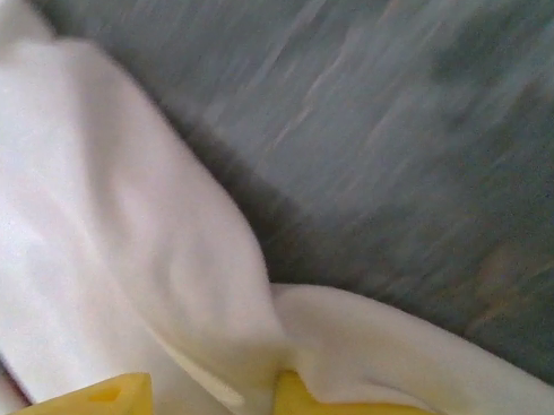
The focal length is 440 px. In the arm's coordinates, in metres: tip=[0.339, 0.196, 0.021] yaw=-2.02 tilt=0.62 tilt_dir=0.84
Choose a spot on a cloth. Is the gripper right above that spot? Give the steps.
Cloth: at (32, 175)
Spot straight below the gripper: (217, 392)
Gap right in the image ≈ -0.051 m
Gap up in the image ≈ 0.042 m
Image right, in the arm's axes = (cos(yaw), sin(yaw)) = (cos(-2.02), sin(-2.02)) = (-0.434, -0.901)
Image up, in the arm's axes = (-sin(yaw), cos(yaw)) = (0.901, -0.434)
Move = gap right × image right + gap up × image up = -0.051 × (-0.434, -0.901) + 0.042 × (0.901, -0.434) = (0.060, 0.028) m
New position = tip + move = (0.339, 0.196) + (0.060, 0.028) = (0.399, 0.224) m
Distance to move = √(0.060² + 0.028²) = 0.066 m
Lined up (within 0.02 m)? 0.066 ≥ 0.02, so no
